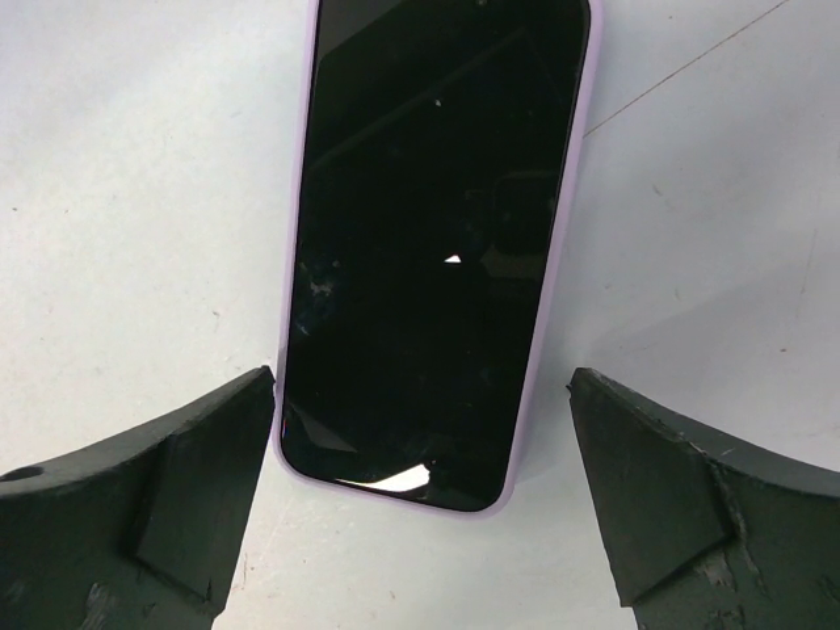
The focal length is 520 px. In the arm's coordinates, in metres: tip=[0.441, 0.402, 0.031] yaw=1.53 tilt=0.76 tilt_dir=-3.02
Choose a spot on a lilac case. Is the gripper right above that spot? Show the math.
Lilac case: at (529, 386)
Where the gripper would land: (422, 376)
Offset right in the picture ≈ 0.030 m
Offset up in the picture ≈ -0.003 m
Picture right, in the arm's axes = (cos(yaw), sin(yaw)) = (cos(1.53), sin(1.53)) = (0.041, 0.999)
Picture up, in the arm's axes = (-sin(yaw), cos(yaw)) = (-0.999, 0.041)
Move = offset right * picture right + offset up * picture up = 0.030 * (0.041, 0.999) + (-0.003) * (-0.999, 0.041) = (0.004, 0.030) m
New position = tip + move = (0.441, 0.402) + (0.004, 0.030) = (0.445, 0.432) m
Length of the move = sqrt(0.004^2 + 0.030^2) = 0.030 m
Lined up (within 0.02 m)? 0.030 >= 0.02, so no
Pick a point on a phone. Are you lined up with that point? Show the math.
Phone: at (444, 112)
Where the gripper would land: (422, 376)
Offset right in the picture ≈ 0.007 m
Offset up in the picture ≈ 0.072 m
Picture right, in the arm's axes = (cos(yaw), sin(yaw)) = (cos(1.53), sin(1.53)) = (0.041, 0.999)
Picture up, in the arm's axes = (-sin(yaw), cos(yaw)) = (-0.999, 0.041)
Move = offset right * picture right + offset up * picture up = 0.007 * (0.041, 0.999) + 0.072 * (-0.999, 0.041) = (-0.072, 0.010) m
New position = tip + move = (0.441, 0.402) + (-0.072, 0.010) = (0.369, 0.412) m
Length of the move = sqrt((-0.072)^2 + 0.010^2) = 0.073 m
Lined up (within 0.02 m)? 0.073 >= 0.02, so no
